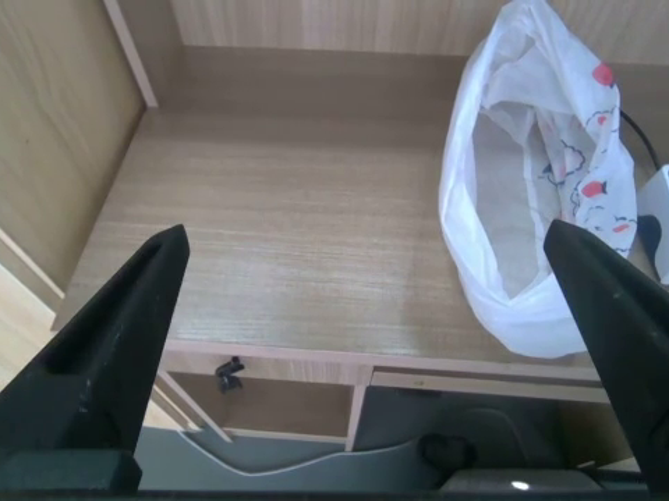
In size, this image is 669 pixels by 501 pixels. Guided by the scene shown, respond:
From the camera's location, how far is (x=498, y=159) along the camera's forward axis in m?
0.575

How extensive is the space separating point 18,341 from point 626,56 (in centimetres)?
93.8

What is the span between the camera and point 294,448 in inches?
41.40

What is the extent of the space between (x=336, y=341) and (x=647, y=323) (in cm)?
35.8

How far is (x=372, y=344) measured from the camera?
438 mm

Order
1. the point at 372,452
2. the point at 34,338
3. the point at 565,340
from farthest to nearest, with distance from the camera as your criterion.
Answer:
the point at 372,452 → the point at 34,338 → the point at 565,340

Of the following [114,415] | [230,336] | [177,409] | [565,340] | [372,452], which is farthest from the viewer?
[372,452]

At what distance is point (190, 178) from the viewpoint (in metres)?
0.550

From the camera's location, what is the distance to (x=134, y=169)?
0.557 metres

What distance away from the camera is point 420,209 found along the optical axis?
535 mm

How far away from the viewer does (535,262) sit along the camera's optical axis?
492mm

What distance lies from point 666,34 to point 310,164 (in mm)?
535

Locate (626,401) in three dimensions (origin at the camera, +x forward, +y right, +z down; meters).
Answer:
(0.096, 0.060, 0.031)

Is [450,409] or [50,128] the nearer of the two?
[50,128]

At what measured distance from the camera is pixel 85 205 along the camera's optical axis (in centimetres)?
52.5

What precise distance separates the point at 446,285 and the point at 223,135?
0.337 m

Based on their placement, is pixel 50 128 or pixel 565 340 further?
pixel 50 128

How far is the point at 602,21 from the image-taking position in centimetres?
64.5

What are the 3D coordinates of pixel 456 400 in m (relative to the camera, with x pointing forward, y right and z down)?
(1.125, 0.295, 0.366)

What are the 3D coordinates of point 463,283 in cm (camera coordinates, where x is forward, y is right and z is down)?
(38.7, 10.6, 2.8)

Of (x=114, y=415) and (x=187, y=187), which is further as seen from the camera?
(x=187, y=187)

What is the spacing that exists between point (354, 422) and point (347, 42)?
62.0 cm

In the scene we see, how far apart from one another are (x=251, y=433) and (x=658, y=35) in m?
1.001
